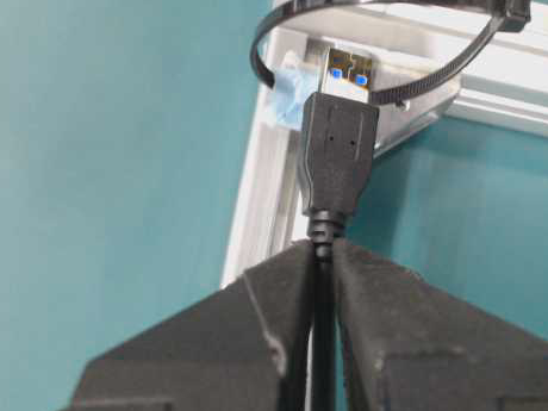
* **estimated depth of point (545, 139):** 23.1 cm.
* **point (343, 144) or point (126, 57) farther away:** Point (126, 57).
* **point (61, 161) depth from viewpoint:** 21.7 cm.
* **point (184, 45) depth from viewpoint:** 23.3 cm.
* **Euclidean distance point (545, 139) to point (126, 57):** 12.6 cm.
* **3D dist point (61, 161) to point (399, 94):** 9.5 cm.
